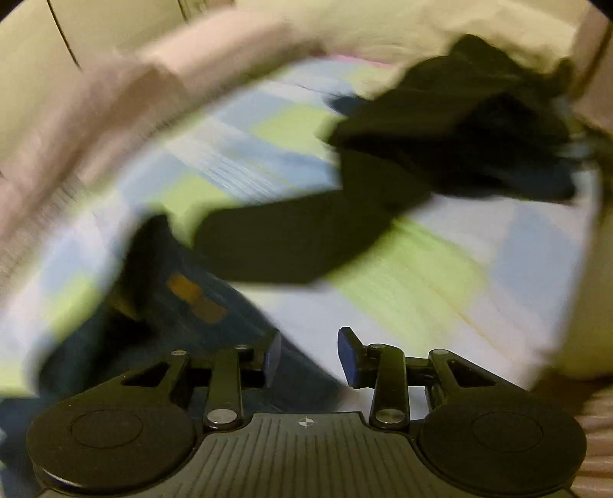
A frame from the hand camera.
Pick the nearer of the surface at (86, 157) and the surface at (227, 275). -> the surface at (227, 275)
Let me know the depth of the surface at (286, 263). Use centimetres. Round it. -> 34 cm
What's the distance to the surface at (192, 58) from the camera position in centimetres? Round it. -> 55 cm
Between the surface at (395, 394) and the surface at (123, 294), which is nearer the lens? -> the surface at (395, 394)
